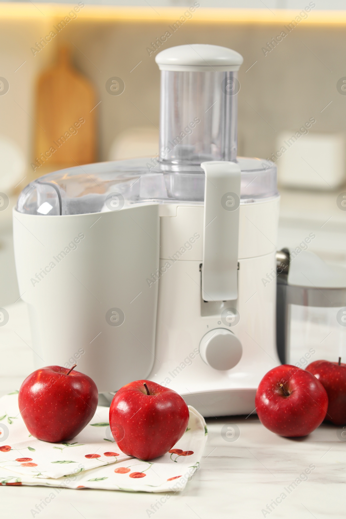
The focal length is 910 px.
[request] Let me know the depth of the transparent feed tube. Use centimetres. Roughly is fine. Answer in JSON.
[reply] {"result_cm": 98}
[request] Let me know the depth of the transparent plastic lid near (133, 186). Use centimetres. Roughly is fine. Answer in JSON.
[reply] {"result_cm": 95}
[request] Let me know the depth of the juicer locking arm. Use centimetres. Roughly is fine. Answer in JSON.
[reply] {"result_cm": 93}
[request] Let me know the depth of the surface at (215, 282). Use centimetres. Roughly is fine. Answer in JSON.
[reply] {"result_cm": 94}
